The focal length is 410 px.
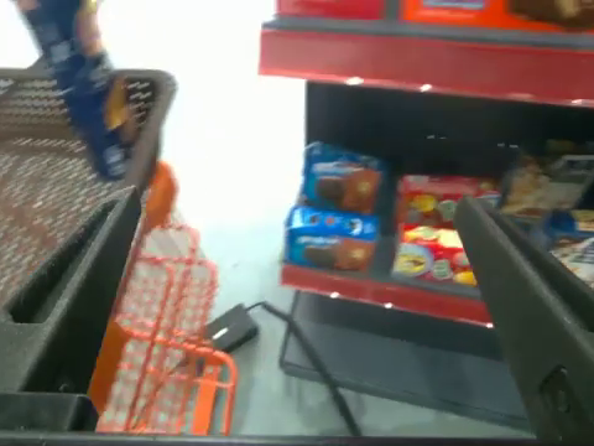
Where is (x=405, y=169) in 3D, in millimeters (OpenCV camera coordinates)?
(189, -94, 744)

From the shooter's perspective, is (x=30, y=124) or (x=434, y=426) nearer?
(x=30, y=124)

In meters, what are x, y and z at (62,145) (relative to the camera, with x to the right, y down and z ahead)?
(-0.276, -0.091, 0.462)

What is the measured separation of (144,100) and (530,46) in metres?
0.361

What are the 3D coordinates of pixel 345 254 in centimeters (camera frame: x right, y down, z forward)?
(7.5, 5.1, 65.3)

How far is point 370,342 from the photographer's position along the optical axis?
3.595 feet

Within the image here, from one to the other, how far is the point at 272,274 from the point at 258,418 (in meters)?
0.420

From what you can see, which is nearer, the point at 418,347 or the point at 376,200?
the point at 376,200

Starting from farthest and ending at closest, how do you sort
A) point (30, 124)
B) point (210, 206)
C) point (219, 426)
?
point (210, 206) > point (219, 426) > point (30, 124)

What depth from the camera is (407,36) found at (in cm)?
35.3

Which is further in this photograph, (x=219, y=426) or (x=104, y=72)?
(x=219, y=426)

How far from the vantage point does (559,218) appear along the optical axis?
56.4 centimetres

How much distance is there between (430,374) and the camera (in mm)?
1049

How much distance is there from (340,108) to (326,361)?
66.4 centimetres

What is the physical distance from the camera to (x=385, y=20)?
0.365 metres

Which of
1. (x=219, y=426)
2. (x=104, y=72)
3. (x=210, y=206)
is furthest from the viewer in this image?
(x=210, y=206)

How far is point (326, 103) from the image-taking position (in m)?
0.699

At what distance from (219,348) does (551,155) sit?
2.990 ft

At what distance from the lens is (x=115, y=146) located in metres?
0.377

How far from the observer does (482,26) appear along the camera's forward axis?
35.3 centimetres

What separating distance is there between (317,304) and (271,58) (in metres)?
0.870

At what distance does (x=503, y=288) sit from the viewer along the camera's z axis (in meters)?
0.110

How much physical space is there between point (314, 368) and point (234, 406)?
9.52 inches
